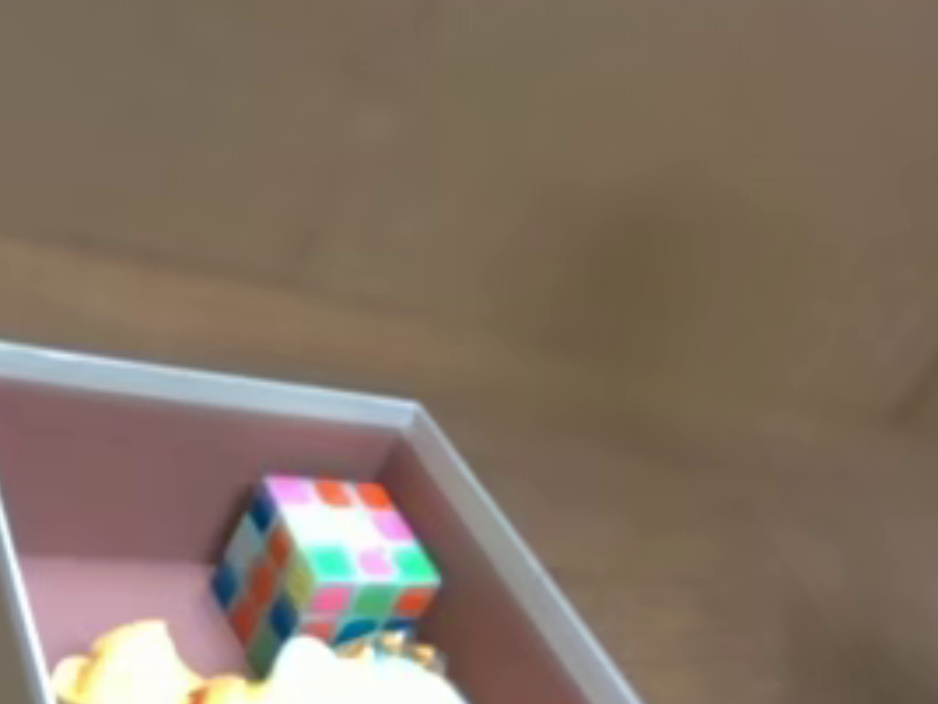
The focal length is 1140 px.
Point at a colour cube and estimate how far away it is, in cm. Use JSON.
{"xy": [327, 572], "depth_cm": 40.1}
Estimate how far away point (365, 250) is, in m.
0.731
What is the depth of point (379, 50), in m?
0.647
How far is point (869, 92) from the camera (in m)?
0.799
